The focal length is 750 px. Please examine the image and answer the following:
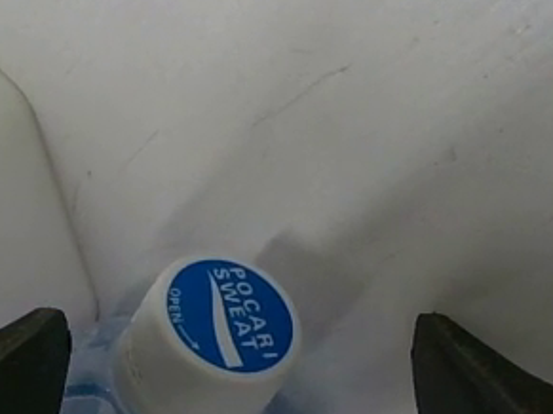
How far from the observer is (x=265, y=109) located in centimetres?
14.8

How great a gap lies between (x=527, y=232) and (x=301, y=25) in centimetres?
5.4

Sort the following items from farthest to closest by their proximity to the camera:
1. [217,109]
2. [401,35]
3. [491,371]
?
[217,109]
[401,35]
[491,371]

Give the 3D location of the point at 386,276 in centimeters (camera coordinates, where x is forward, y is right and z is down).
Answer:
(15.0, 2.2, 1.4)

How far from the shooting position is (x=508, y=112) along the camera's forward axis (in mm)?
123

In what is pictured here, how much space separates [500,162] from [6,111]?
0.120 meters

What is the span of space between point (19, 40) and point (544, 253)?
12.7 centimetres

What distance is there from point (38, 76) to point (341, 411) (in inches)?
4.24

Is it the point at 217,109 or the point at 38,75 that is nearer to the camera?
the point at 217,109

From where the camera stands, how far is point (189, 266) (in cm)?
14.0

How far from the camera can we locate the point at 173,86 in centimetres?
15.9

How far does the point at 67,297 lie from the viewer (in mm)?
196

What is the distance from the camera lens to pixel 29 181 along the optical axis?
0.610 feet

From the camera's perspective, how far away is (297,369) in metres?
0.174

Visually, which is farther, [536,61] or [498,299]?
[498,299]

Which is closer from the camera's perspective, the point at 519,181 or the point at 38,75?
the point at 519,181

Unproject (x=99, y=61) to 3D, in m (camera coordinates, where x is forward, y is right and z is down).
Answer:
(0.167, -0.039, -0.032)

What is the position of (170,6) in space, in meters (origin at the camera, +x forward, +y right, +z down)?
(0.150, -0.021, -0.040)

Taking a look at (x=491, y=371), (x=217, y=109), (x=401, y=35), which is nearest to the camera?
(x=491, y=371)

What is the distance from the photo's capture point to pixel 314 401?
176mm

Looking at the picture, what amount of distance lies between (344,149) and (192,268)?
0.036 meters

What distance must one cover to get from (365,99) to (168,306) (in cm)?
5.1

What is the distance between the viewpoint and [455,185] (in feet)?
0.436
